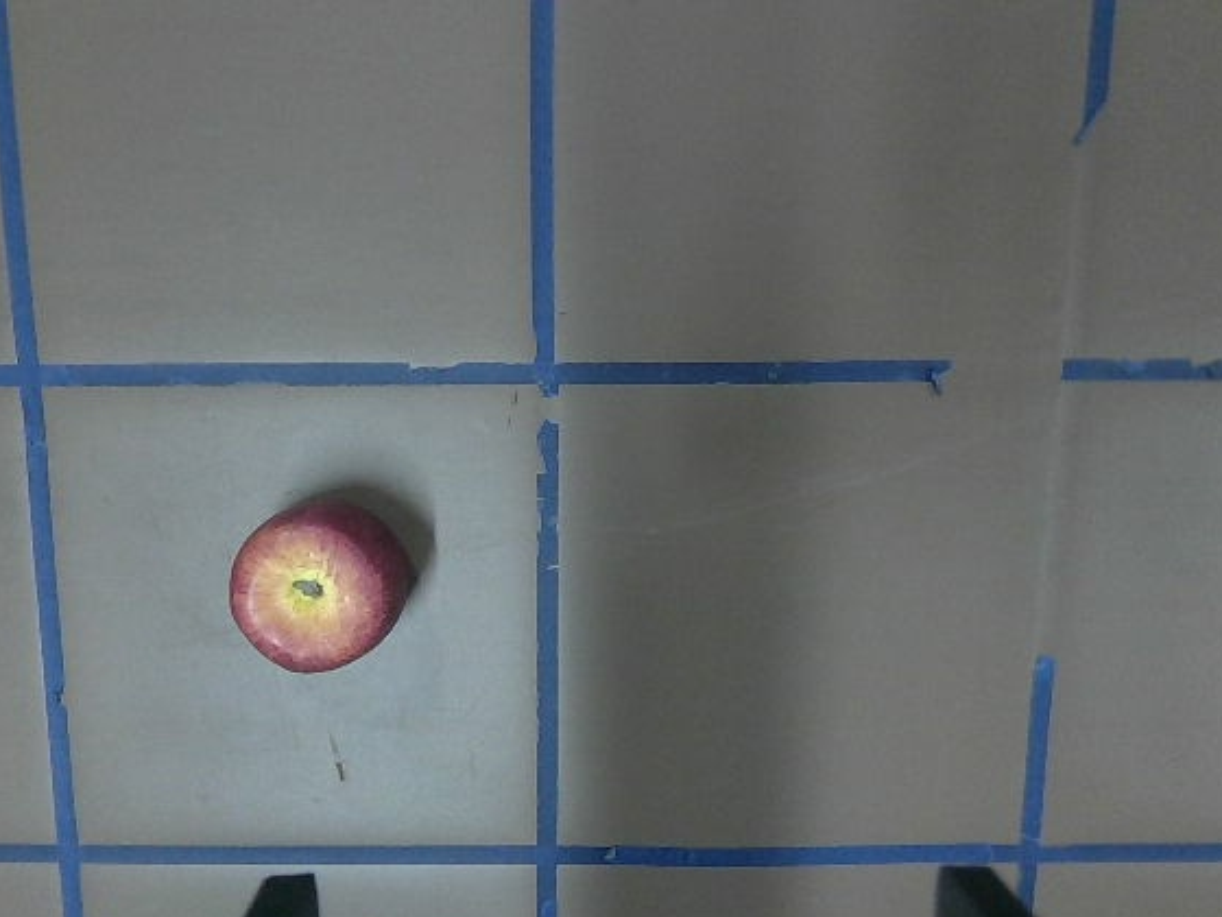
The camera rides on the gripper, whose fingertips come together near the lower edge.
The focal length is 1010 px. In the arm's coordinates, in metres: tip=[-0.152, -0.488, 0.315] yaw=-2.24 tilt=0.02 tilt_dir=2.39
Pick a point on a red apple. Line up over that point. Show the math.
Red apple: at (321, 586)
Where the gripper would land: (574, 561)
Offset right in the image ≈ -0.106 m
Offset up in the image ≈ 0.002 m
Image right, in the arm's axes = (cos(yaw), sin(yaw)) = (cos(-2.24), sin(-2.24)) = (-0.620, -0.784)
Image up, in the arm's axes = (-sin(yaw), cos(yaw)) = (0.784, -0.620)
Move = offset right · image right + offset up · image up = -0.106 · (-0.620, -0.784) + 0.002 · (0.784, -0.620) = (0.067, 0.082) m
New position = tip + move = (-0.152, -0.488) + (0.067, 0.082) = (-0.085, -0.406) m
Distance to move = √(0.067² + 0.082²) = 0.106 m
Already lined up (within 0.02 m)? 0.106 ≥ 0.02, so no
